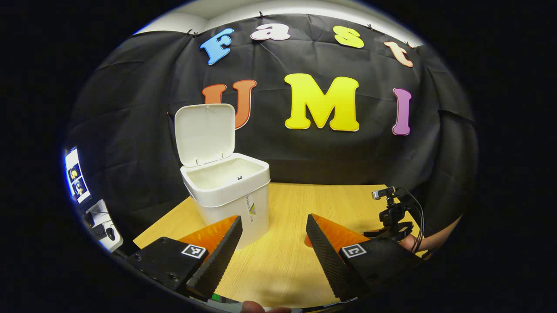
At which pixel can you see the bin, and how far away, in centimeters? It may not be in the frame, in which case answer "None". [230, 195], 26.6 cm
